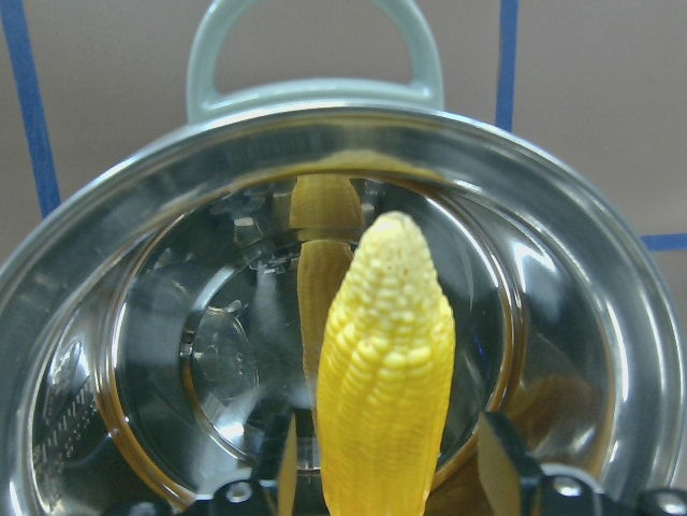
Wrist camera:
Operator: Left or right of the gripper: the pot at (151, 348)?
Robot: Left.
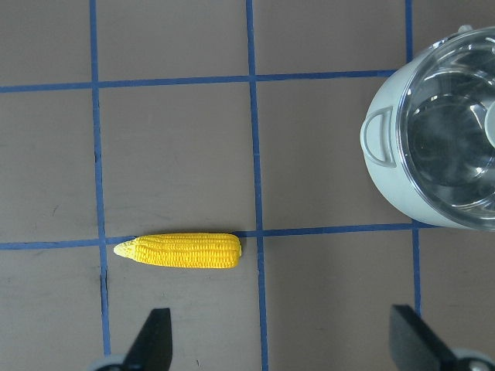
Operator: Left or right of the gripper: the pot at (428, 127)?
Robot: Right.
